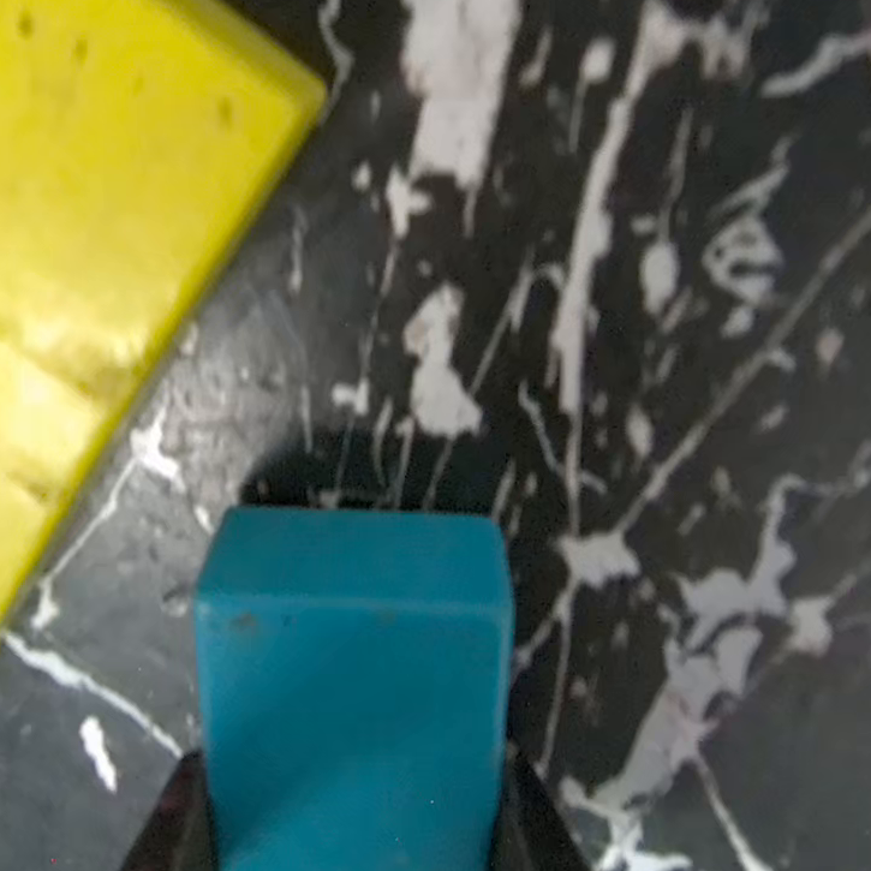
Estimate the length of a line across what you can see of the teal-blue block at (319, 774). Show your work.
Real span ≈ 2.8 cm
Edge pixels: (207, 774), (500, 774)
Span in the image = 500 - 207 = 293 px
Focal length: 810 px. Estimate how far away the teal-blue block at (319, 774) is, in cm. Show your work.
Depth = focal length · real span / span in the image = 810 · 2.8 / 293 = 7.7 cm
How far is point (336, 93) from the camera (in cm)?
7.2
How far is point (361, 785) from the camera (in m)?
0.076
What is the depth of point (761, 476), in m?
0.079
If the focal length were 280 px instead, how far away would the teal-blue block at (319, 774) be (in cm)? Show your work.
Depth = focal length · real span / span in the image = 280 · 2.8 / 293 = 2.7 cm
